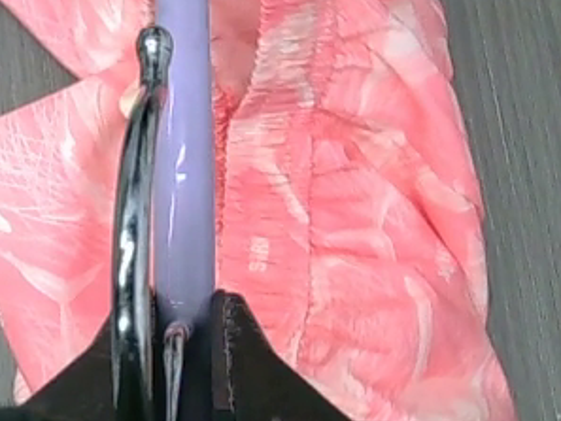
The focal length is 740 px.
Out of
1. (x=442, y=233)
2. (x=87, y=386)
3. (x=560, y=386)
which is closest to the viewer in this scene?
(x=87, y=386)

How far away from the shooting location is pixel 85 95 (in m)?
0.326

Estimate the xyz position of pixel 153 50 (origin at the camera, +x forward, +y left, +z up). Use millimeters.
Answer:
(154, 27, 34)

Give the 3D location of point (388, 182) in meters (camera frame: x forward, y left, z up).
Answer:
(0.364, -0.051, 0.014)

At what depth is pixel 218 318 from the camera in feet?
0.416

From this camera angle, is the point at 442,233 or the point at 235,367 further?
the point at 442,233

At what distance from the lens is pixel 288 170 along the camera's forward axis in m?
0.346

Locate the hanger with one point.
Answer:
(182, 55)

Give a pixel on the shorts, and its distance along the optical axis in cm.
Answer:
(352, 187), 35.9 cm

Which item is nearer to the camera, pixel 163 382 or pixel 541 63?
pixel 163 382

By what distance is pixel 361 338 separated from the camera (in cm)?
31.3

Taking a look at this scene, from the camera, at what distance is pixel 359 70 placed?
352mm

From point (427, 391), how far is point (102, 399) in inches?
9.60

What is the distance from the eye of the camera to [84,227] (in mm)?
321

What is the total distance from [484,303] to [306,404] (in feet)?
0.944

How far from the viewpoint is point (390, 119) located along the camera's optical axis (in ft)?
1.187

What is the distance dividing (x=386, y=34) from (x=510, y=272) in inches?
5.86

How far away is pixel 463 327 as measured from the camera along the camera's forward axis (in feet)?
1.129

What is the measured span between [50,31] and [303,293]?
0.166 metres
